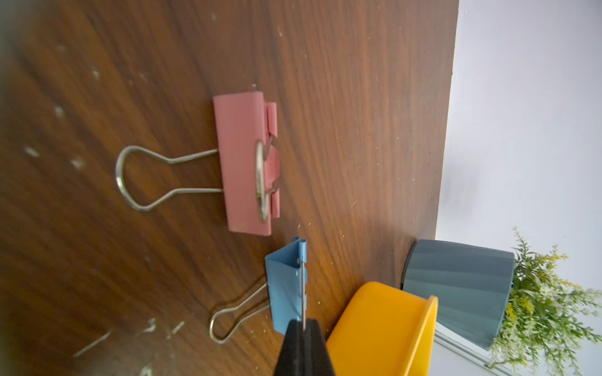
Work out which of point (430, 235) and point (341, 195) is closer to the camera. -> point (341, 195)
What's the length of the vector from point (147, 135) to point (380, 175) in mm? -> 196
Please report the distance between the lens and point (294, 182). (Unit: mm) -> 125
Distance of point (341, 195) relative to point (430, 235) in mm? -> 391
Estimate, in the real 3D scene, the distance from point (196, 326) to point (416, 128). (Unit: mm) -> 298
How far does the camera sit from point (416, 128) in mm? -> 270
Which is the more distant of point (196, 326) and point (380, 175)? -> point (380, 175)
